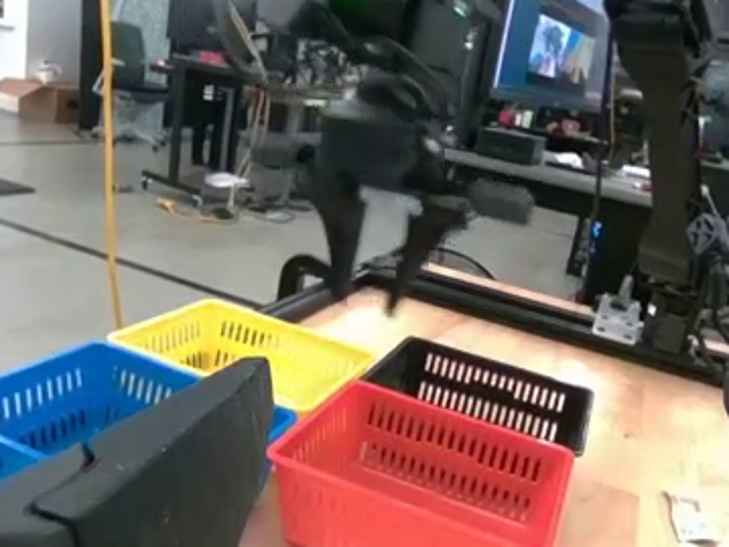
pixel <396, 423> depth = 43 centimetres.
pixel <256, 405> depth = 10 centimetres.
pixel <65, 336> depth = 232 centimetres.
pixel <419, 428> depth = 42 centimetres.
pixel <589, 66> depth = 147 centimetres.
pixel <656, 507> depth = 45 centimetres.
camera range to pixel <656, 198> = 65 centimetres.
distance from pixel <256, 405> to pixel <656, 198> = 64 centimetres.
